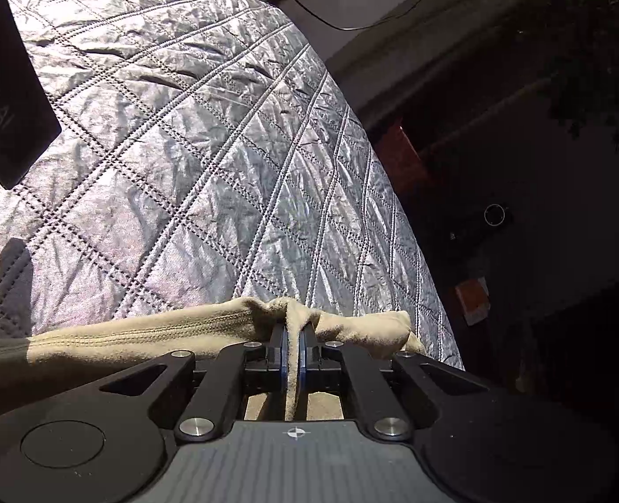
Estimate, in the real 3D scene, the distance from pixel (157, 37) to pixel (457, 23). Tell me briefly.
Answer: A straight line from pixel (157, 37) to pixel (457, 23) would be 0.878 meters long.
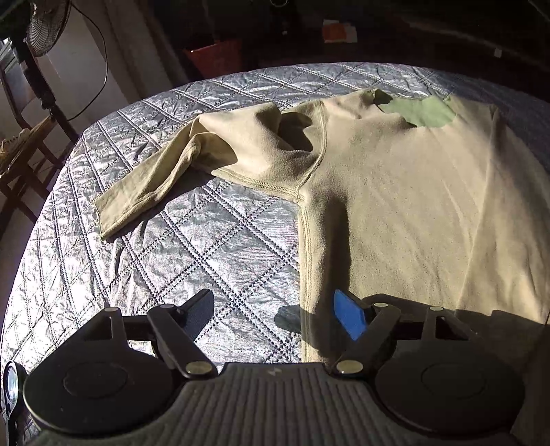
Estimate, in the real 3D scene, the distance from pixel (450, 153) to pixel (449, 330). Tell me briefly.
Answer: A straight line from pixel (450, 153) to pixel (449, 330) would be 0.221 meters long.
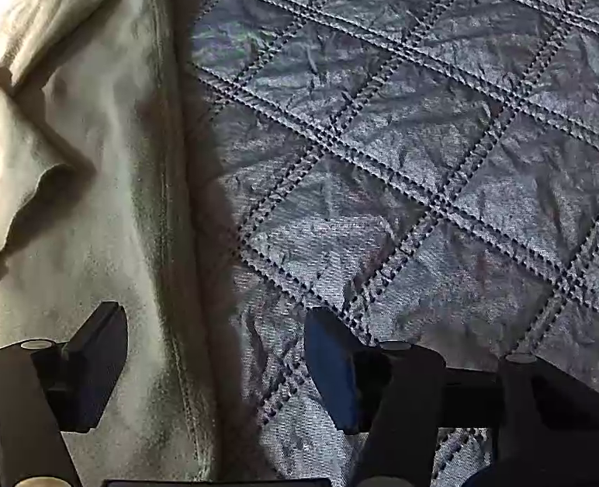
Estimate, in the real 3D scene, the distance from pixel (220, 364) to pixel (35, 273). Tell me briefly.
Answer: A straight line from pixel (220, 364) to pixel (35, 273) would be 0.081 meters long.
